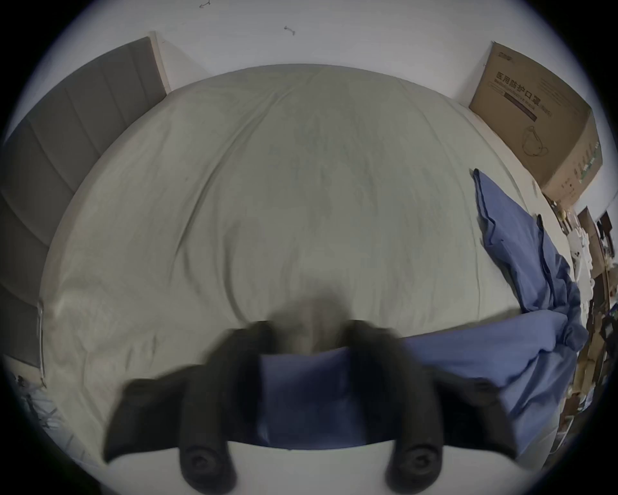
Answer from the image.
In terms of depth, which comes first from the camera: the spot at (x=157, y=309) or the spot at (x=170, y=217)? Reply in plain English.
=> Comparing how far the spot at (x=157, y=309) and the spot at (x=170, y=217) are from the camera, the nearer is the spot at (x=157, y=309).
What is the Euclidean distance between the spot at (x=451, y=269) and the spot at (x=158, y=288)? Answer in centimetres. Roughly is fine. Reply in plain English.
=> A straight line from the spot at (x=451, y=269) to the spot at (x=158, y=288) would be 23cm long.
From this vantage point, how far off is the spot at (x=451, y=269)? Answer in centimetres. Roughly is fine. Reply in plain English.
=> In this image, the depth of the spot at (x=451, y=269) is roughly 12cm.
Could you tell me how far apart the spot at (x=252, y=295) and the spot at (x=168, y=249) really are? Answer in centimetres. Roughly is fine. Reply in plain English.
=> The straight-line distance between the spot at (x=252, y=295) and the spot at (x=168, y=249) is 8cm.
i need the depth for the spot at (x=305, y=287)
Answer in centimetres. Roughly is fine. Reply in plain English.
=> The estimated depth of the spot at (x=305, y=287) from the camera is 11cm.
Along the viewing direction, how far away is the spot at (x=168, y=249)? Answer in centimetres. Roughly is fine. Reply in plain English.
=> The distance from the camera to the spot at (x=168, y=249) is 12cm.
